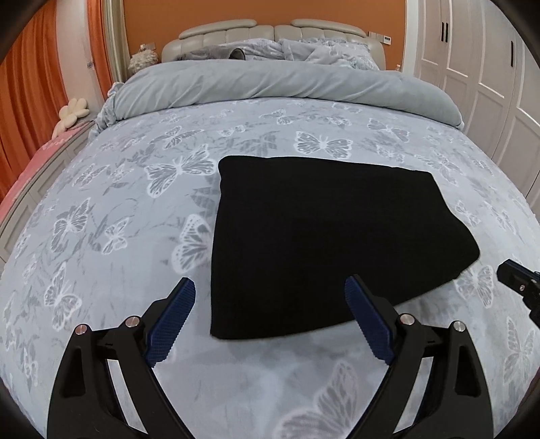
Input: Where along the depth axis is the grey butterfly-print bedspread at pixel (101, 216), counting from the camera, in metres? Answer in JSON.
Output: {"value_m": 0.280}
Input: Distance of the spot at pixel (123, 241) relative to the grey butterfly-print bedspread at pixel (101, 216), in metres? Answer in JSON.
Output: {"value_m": 0.101}
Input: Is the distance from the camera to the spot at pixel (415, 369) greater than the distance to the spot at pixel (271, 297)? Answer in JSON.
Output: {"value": false}
